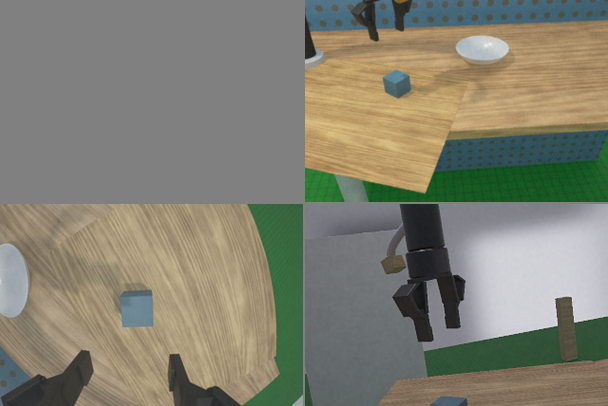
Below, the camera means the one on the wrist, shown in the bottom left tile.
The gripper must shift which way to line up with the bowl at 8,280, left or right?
left
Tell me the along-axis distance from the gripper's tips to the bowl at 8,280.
14.1 cm
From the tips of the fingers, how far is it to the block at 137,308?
10.7 cm
